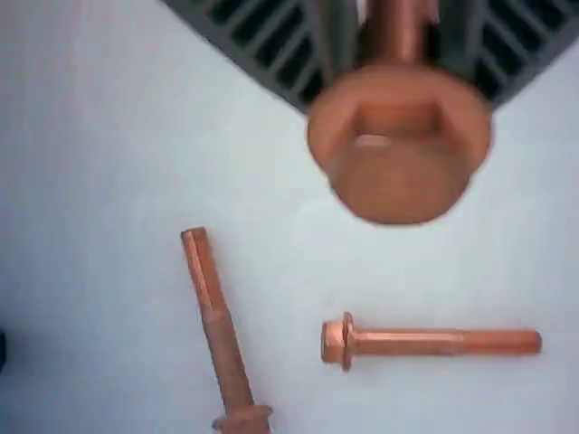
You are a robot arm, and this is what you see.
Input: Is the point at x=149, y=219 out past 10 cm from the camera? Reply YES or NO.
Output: YES
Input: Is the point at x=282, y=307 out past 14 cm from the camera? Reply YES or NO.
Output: YES
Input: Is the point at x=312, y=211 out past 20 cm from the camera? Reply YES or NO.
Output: YES
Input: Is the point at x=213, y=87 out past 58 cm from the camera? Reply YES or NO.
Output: NO
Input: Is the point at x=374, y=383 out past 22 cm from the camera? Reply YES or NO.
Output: YES
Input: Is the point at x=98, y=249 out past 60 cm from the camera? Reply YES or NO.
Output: NO
